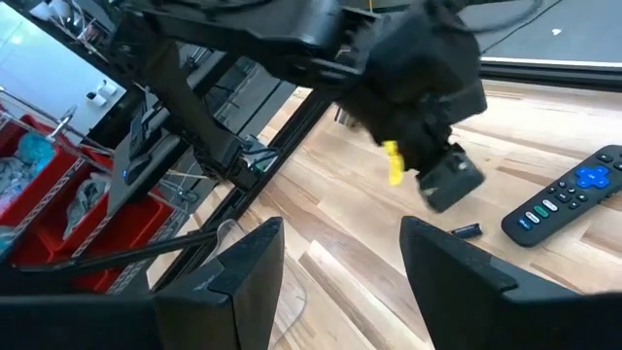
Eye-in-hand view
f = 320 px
The horizontal direction the battery located at 471,228 must move in the image to reach the black remote located at 590,183 is right.
Going from the black remote located at 590,183 to the blue button located at 526,225 in camera left/right, up/down and forward/back terms: 0.06 meters left, 0.04 meters down and 0.01 meters forward.
